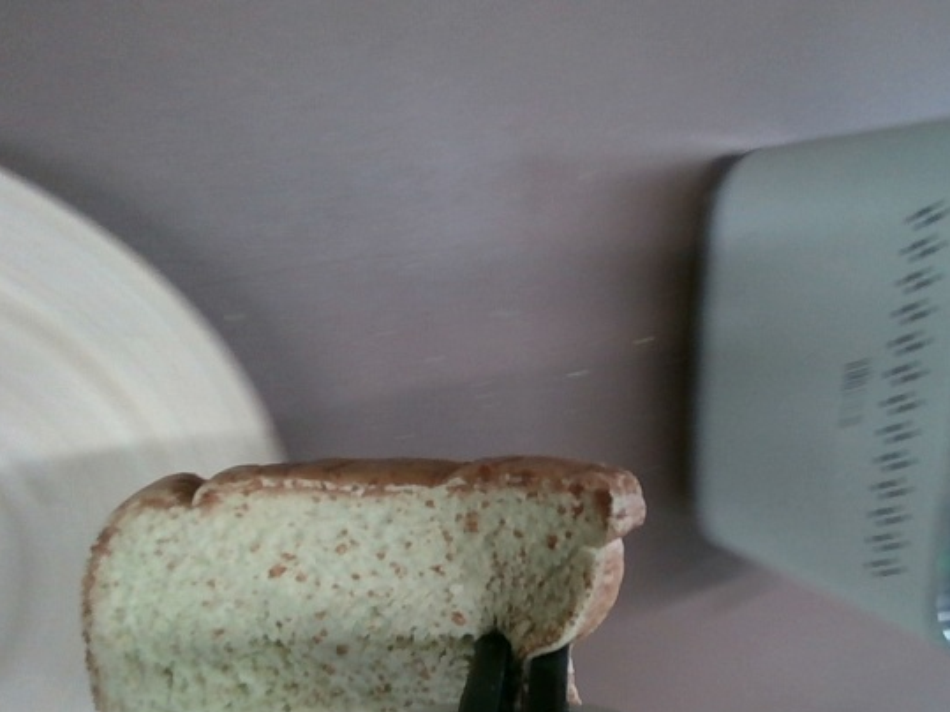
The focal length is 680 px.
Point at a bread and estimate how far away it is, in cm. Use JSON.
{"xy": [277, 603], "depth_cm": 15.4}
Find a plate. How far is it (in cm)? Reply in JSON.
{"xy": [122, 392], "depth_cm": 22.7}
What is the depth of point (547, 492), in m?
0.144
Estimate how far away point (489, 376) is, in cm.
33.8
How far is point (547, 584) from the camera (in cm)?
14.5
